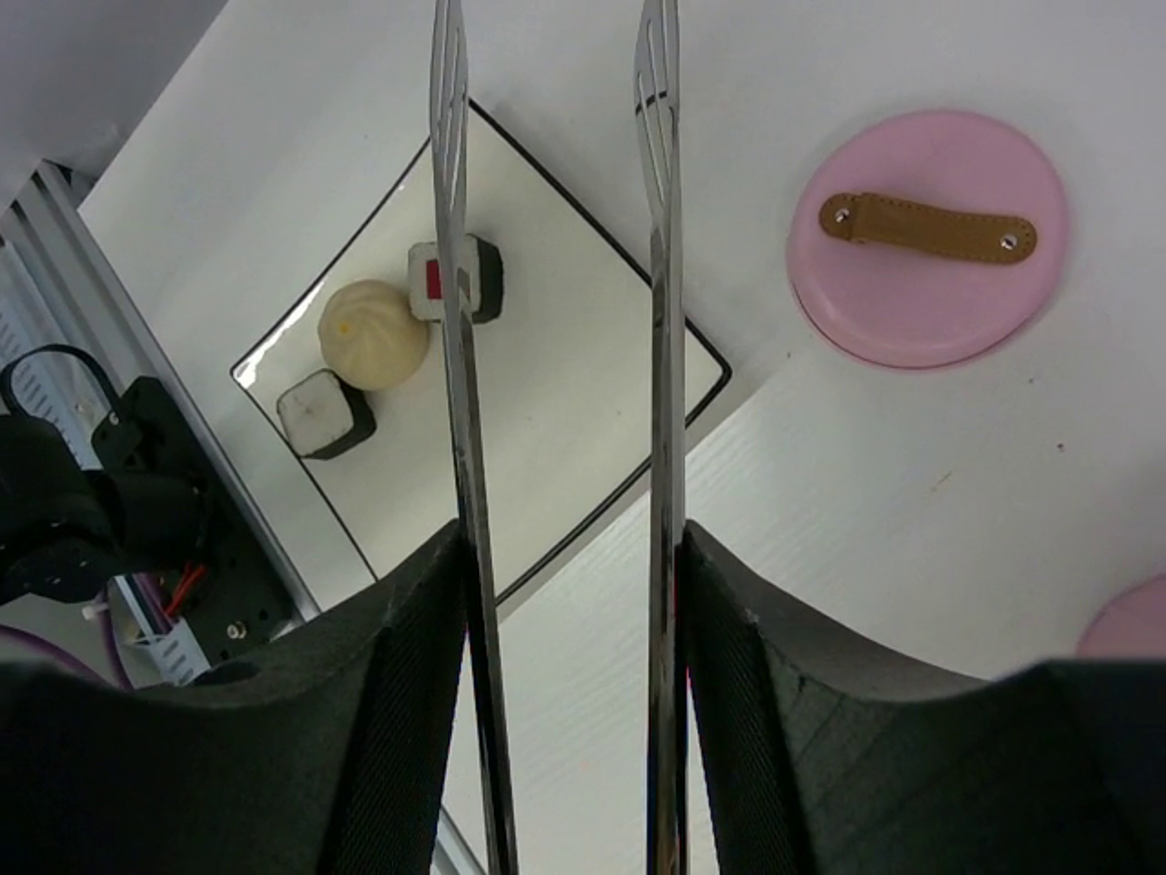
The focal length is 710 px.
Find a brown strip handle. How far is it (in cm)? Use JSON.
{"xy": [986, 237], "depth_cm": 27.6}
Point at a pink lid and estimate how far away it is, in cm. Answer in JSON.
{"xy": [900, 308], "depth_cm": 29.1}
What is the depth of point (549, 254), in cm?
36.3
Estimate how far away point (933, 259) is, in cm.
28.5
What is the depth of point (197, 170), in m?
0.474
